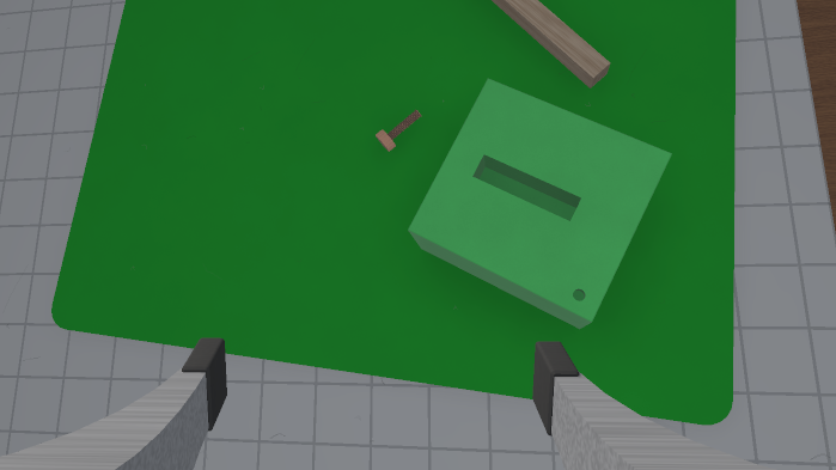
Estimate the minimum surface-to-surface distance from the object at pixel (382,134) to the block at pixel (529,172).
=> Approximately 0.04 m.
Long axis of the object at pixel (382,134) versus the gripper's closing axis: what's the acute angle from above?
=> Approximately 39 deg.
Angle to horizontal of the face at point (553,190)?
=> Approximately 88 deg.
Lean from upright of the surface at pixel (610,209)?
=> Approximately 90 deg.
